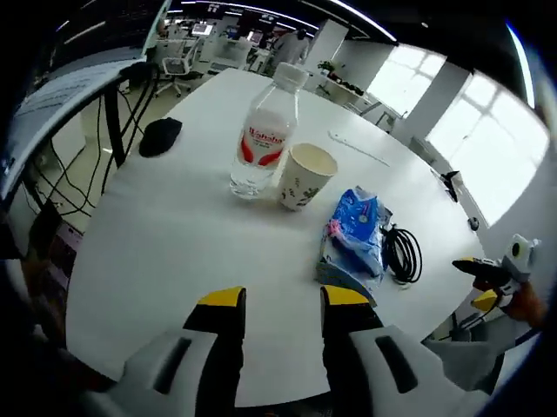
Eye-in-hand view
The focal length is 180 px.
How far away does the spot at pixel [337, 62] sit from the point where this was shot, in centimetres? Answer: Estimated at 421.5 cm.
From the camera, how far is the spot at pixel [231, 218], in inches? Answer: It's roughly 8.9 in from the lens.
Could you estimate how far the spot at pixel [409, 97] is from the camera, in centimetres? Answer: It's 257.6 cm away.
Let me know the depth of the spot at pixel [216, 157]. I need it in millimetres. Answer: Estimated at 283 mm.
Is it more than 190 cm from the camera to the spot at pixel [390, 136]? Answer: Nope
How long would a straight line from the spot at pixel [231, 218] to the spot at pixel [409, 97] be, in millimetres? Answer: My estimate is 4173 mm.
